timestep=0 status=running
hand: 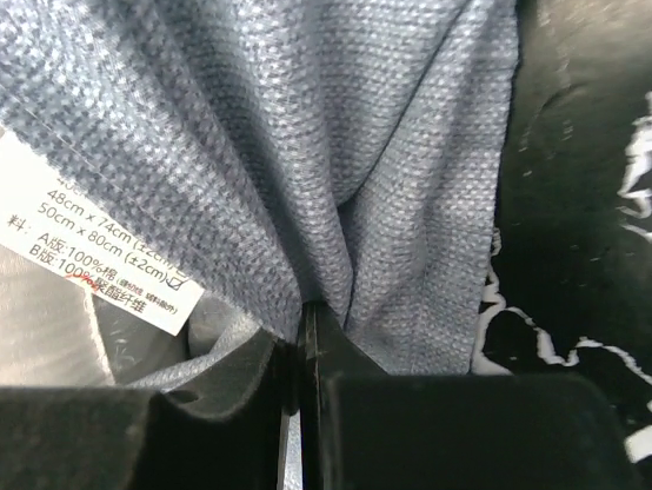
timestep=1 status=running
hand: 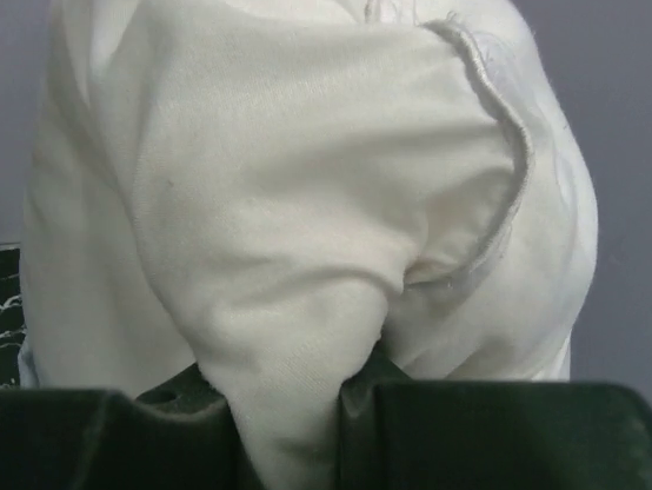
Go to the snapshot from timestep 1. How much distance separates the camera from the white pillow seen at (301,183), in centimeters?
8.5
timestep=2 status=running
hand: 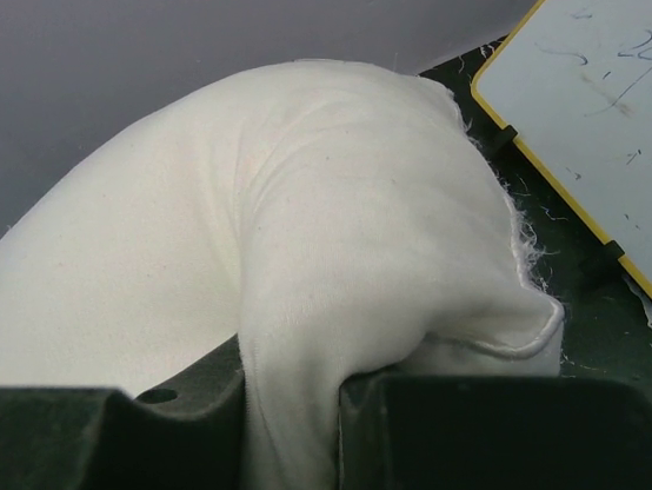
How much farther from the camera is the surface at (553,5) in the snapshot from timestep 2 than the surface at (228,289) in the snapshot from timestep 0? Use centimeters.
31.5
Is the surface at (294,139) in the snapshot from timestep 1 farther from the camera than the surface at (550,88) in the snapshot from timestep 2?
Nope
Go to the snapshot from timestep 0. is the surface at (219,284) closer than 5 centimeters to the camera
Nope
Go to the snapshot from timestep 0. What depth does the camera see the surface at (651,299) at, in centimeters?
11.7
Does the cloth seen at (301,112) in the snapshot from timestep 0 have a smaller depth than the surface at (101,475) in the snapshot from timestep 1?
Nope
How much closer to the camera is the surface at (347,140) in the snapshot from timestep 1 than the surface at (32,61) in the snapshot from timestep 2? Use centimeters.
41.8
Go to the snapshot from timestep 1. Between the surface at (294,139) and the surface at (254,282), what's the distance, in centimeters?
2.6
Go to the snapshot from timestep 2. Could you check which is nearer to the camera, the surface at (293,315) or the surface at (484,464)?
surface at (484,464)
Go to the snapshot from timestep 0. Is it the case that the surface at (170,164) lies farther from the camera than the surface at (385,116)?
Nope
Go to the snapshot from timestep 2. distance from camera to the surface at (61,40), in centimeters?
49.1
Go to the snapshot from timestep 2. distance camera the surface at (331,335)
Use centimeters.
8.0
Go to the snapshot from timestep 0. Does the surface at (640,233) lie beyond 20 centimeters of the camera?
Nope
